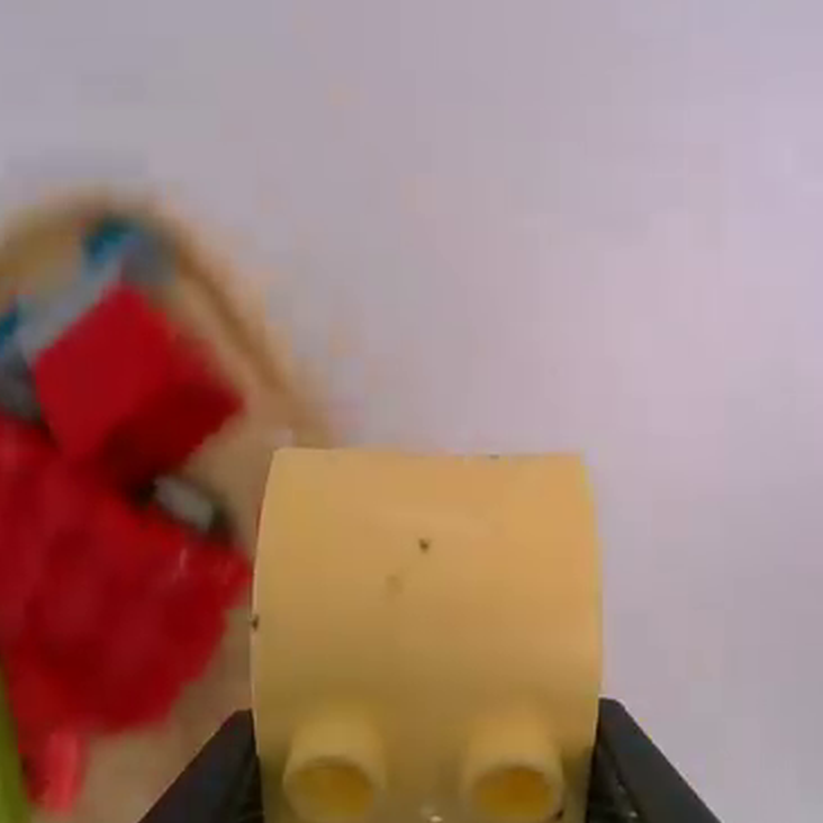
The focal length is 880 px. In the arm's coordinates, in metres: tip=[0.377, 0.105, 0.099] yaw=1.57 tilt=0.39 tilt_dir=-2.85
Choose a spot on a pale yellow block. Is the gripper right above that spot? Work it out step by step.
Pale yellow block: pixel (428, 632)
Spot straight below the gripper: (424, 756)
Offset right in the picture ≈ 0.002 m
Offset up in the picture ≈ 0.018 m
Picture right, in the arm's axes = (cos(yaw), sin(yaw)) = (cos(1.57), sin(1.57)) = (0.001, 1.000)
Picture up, in the arm's axes = (-sin(yaw), cos(yaw)) = (-1.000, 0.001)
Move = offset right × picture right + offset up × picture up = 0.002 × (0.001, 1.000) + 0.018 × (-1.000, 0.001) = (-0.018, 0.002) m
Target = tip + move = (0.377, 0.105) + (-0.018, 0.002) = (0.359, 0.107) m
Length of the move = √((-0.018)² + 0.002²) = 0.018 m
Lined up (within 0.02 m)? 0.018 < 0.02, so yes
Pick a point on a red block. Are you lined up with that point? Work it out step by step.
Red block: pixel (133, 396)
Spot straight below the gripper: (424, 756)
Offset right in the picture ≈ -0.075 m
Offset up in the picture ≈ 0.036 m
Picture right, in the arm's axes = (cos(yaw), sin(yaw)) = (cos(1.57), sin(1.57)) = (0.001, 1.000)
Picture up, in the arm's axes = (-sin(yaw), cos(yaw)) = (-1.000, 0.001)
Move = offset right × picture right + offset up × picture up = -0.075 × (0.001, 1.000) + 0.036 × (-1.000, 0.001) = (-0.036, -0.075) m
Target = tip + move = (0.377, 0.105) + (-0.036, -0.075) = (0.341, 0.030) m
Length of the move = √((-0.036)² + (-0.075)²) = 0.083 m
Lined up (within 0.02 m)? 0.083 ≥ 0.02, so no
